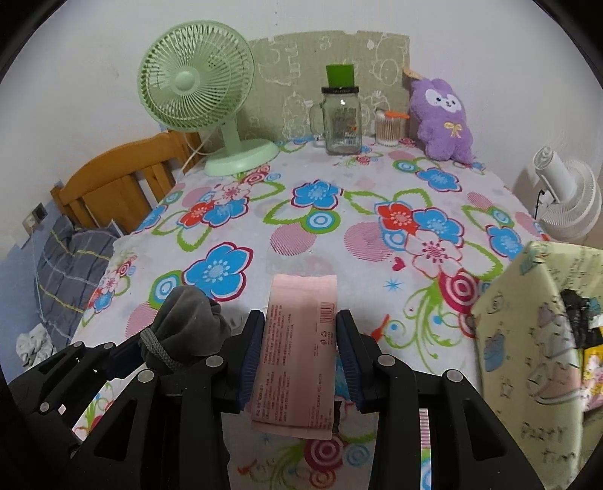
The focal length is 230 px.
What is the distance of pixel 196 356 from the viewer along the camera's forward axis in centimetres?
10.5

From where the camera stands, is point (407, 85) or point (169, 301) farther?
point (407, 85)

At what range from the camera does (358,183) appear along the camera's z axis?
338mm

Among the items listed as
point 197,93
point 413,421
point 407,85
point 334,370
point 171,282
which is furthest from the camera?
point 407,85

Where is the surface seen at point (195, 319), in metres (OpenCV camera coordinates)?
(-0.055, 0.032, 0.111)

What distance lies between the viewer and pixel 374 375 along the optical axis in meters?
0.073

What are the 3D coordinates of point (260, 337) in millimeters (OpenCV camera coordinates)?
(-20, 39, 109)

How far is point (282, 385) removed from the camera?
9.8 cm

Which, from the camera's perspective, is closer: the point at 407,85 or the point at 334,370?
the point at 334,370

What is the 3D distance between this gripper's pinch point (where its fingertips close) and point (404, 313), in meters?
0.105

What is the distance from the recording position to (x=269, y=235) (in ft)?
0.907

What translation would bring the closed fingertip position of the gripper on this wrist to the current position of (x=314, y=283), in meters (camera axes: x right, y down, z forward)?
(0.007, -0.022, 0.005)

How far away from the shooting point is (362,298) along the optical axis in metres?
0.200

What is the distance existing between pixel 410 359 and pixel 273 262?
0.534ft

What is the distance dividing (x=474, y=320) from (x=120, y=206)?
1031 millimetres

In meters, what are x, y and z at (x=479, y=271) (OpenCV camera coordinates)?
(0.194, 0.014, 0.195)

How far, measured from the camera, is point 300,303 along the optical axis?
4.91 inches

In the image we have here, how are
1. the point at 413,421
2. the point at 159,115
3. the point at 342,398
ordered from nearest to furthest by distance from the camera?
1. the point at 413,421
2. the point at 342,398
3. the point at 159,115

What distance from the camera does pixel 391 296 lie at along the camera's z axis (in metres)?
0.197

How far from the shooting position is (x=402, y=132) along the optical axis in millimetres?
481

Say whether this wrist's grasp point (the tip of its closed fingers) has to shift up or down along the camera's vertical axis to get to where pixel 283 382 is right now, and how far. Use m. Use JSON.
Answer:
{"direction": "down", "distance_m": 0.022}

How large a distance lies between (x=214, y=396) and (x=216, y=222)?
0.926 ft

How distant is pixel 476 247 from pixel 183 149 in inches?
26.45

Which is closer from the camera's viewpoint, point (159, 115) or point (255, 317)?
point (255, 317)

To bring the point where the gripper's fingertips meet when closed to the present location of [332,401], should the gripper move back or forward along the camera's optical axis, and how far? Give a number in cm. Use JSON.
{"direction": "back", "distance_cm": 3.6}

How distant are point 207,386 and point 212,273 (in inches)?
7.70

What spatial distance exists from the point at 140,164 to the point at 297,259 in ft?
2.166
